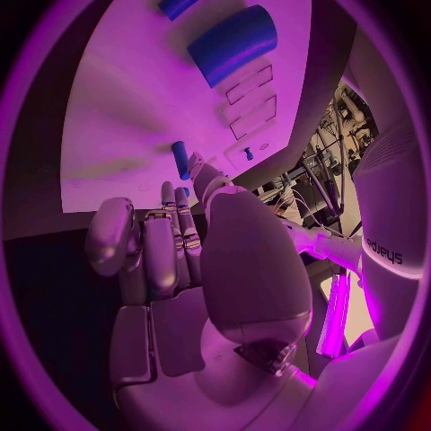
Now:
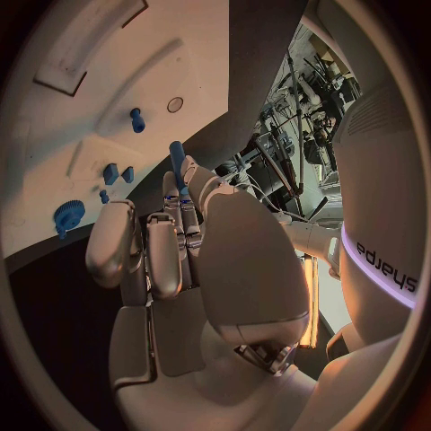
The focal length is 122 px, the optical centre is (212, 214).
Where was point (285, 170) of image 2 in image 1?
[329, 190]
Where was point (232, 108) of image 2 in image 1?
[290, 143]
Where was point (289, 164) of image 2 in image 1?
[332, 185]
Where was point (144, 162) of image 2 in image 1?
[232, 173]
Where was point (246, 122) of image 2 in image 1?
[297, 149]
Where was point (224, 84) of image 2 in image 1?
[289, 132]
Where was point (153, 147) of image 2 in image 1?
[242, 165]
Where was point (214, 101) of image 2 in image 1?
[281, 141]
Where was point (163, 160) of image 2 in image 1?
[241, 173]
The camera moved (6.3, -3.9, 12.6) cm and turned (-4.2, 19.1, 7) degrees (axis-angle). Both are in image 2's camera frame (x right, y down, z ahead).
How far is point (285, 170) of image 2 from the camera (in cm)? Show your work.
Same point in image 1: (329, 190)
Lens distortion: too large to triangulate
Estimated depth ≈ 62.4 cm
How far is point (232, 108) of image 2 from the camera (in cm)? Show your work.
Same point in image 1: (290, 143)
Lens distortion: too large to triangulate
Estimated depth ≈ 21.9 cm
